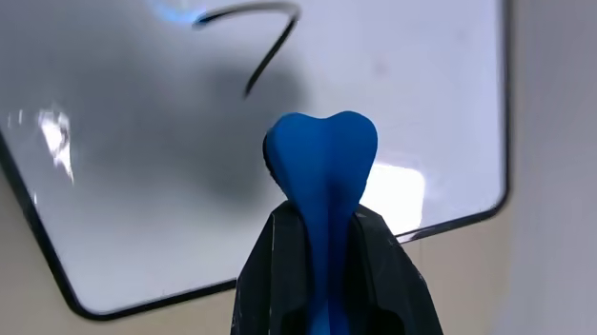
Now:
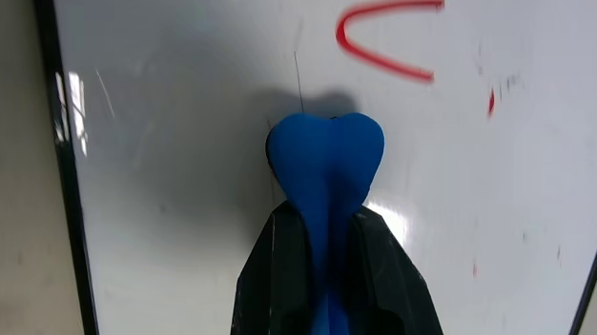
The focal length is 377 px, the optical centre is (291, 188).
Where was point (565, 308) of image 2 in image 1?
[488, 102]
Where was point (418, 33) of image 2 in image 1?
out of view
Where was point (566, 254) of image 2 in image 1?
[469, 43]
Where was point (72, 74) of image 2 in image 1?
out of view
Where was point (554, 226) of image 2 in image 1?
[448, 15]
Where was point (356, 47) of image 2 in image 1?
out of view
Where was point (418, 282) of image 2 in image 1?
on the gripper
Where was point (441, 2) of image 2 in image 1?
out of view
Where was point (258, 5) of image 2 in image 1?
out of view
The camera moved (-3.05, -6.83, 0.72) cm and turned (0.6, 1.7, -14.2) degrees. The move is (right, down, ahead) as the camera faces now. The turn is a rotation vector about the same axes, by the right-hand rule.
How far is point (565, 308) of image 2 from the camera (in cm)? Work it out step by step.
Match in image 1: (488, 102)
Lens distortion: small
With the camera's turn undone = (488, 102) rotated by (-0.6, -1.7, 14.2) degrees = (488, 156)
Parallax in y = 156 - 308 = -152 px
Pixels from centre = 156 - 188 = -32 px
Depth = (focal length * move down - pixels from centre * move ahead) / parallax = (377 * (-6.83) - (-32) * 0.72) / (-152) = (-2574.91 - (-23.04)) / (-152) = -2551.87 / (-152) = 16.8 cm
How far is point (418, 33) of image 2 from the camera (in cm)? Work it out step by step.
Match in image 1: out of view, so can't triangulate
Depth ~ 12.0 cm
